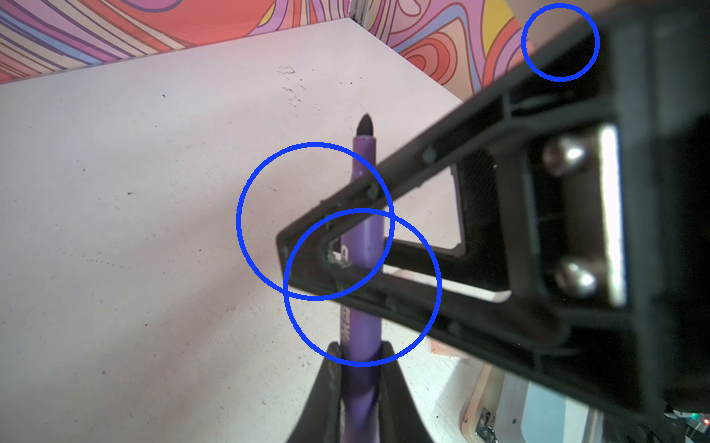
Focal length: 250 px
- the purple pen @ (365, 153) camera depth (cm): 8.2
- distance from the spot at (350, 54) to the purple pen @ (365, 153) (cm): 52.8
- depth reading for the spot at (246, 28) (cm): 49.1
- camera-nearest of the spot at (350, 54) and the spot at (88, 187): spot at (88, 187)
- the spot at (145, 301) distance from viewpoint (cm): 21.9
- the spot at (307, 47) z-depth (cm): 49.5
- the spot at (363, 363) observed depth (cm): 8.1
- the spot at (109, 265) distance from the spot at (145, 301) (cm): 5.1
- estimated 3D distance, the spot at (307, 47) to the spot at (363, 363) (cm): 56.0
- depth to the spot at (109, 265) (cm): 22.6
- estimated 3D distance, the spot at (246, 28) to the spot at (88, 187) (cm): 40.1
